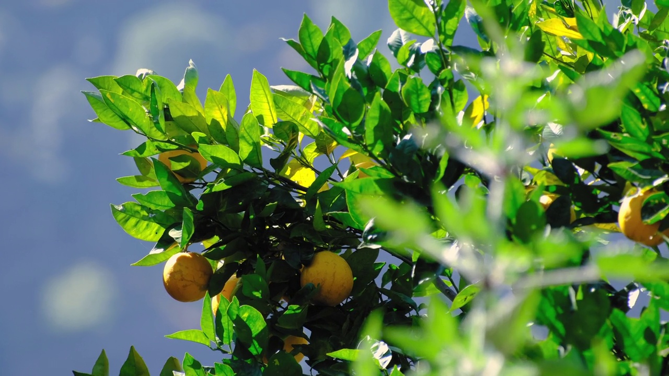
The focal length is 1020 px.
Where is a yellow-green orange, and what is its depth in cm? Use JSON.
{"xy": [329, 278], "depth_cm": 139.9}
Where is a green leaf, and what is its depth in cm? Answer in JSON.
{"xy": [606, 91], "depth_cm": 72.6}
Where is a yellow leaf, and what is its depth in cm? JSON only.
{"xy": [561, 27], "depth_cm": 156.7}
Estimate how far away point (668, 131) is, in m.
1.13
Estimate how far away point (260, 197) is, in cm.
142.1
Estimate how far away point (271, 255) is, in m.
1.50
